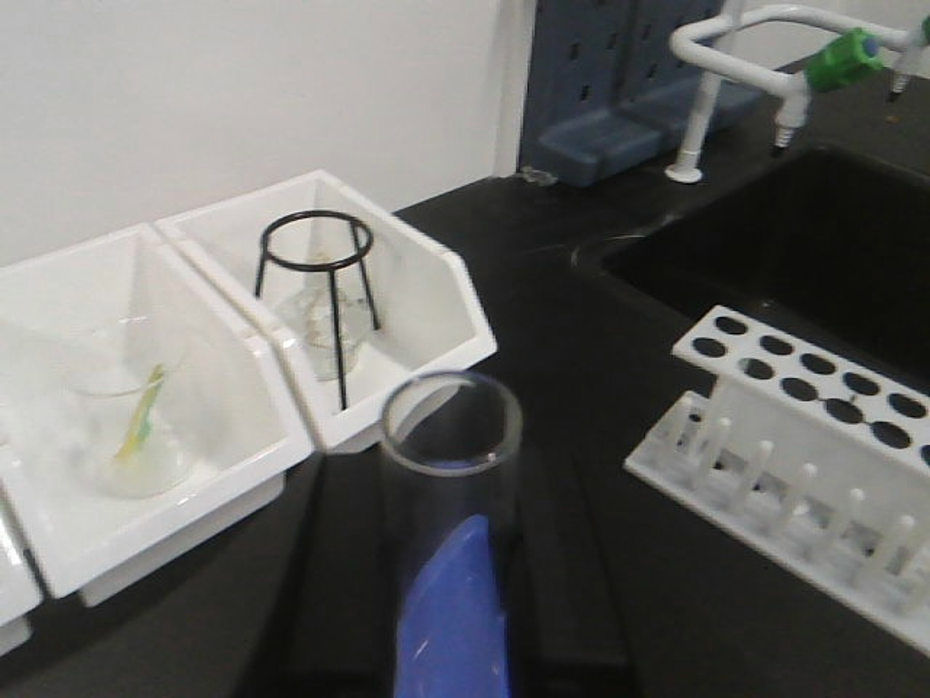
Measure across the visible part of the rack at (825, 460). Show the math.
Actual size ≈ 14.0 cm
Edge pixels: (767, 556), (878, 374)
Apparent size = √((878 − 767)² + (556 − 374)²) = 213 px
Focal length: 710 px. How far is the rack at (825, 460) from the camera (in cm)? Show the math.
Distance = focal length × actual size / apparent size = 710 × 14.0 / 213 = 46.7 cm
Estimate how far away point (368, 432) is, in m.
0.509
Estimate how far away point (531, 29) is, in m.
0.794
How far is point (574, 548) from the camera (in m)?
0.091
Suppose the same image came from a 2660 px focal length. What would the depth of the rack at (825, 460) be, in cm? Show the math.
Distance = focal length × actual size / apparent size = 2660 × 14.0 / 213 = 174.8 cm
